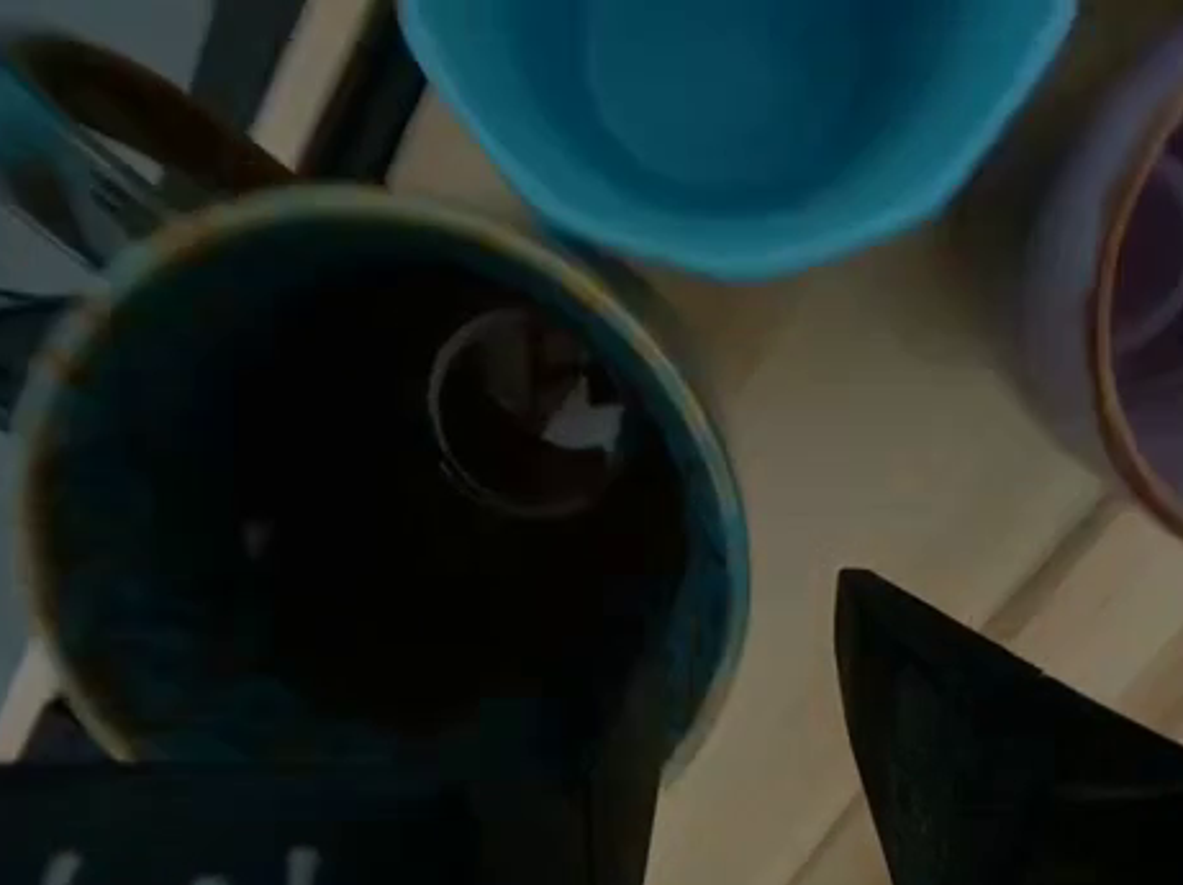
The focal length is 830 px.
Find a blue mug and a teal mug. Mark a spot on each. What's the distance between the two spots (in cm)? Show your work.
Blue mug: pixel (727, 137), depth ~ 19.6 cm
Teal mug: pixel (447, 409), depth ~ 20.7 cm
Difference in the image plane ~ 9.4 cm
Depth difference = 20.7 - 19.6 = 1.1 cm
Straight-line distance = sqrt(difference in the image plane**2 + depth difference**2) = sqrt(9.4**2 + 1.1**2) = 9.5 cm
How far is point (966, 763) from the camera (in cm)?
6.9
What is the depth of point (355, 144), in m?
0.231
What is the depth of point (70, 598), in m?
0.105
